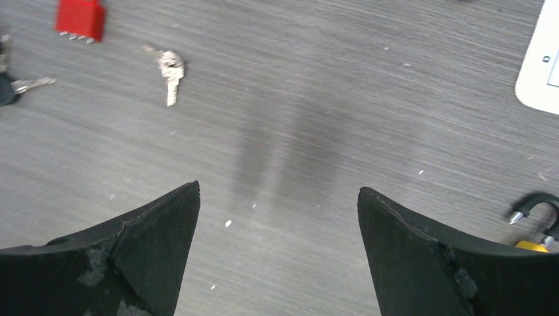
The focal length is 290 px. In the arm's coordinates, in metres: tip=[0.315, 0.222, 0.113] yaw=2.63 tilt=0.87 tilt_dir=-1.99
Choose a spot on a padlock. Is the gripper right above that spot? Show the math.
Padlock: at (538, 197)
Spot straight below the gripper: (290, 176)
Offset right in the picture ≈ 0.203 m
Offset up in the picture ≈ -0.016 m
Picture right, in the arm's axes = (cos(yaw), sin(yaw)) = (cos(2.63), sin(2.63)) = (-0.872, 0.490)
Picture up, in the arm's axes = (-sin(yaw), cos(yaw)) = (-0.490, -0.872)
Move = offset right · picture right + offset up · picture up = 0.203 · (-0.872, 0.490) + (-0.016) · (-0.490, -0.872) = (-0.169, 0.113) m
Goal = tip + move = (0.315, 0.222) + (-0.169, 0.113) = (0.146, 0.335) m
Length of the move = √((-0.169)² + 0.113²) = 0.203 m
Lined up (within 0.02 m)? 0.203 ≥ 0.02, so no
